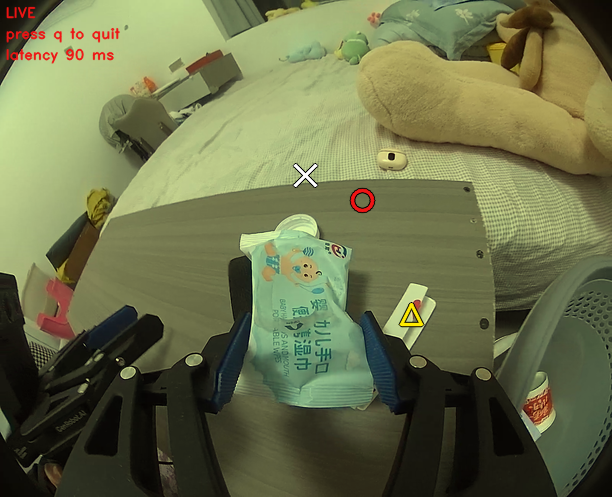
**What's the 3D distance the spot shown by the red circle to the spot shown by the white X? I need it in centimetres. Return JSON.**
{"result_cm": 24.0}

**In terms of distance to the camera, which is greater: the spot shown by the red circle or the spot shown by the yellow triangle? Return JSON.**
{"result": "spot shown by the red circle"}

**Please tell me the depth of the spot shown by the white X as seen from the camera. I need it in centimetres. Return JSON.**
{"result_cm": 41.8}

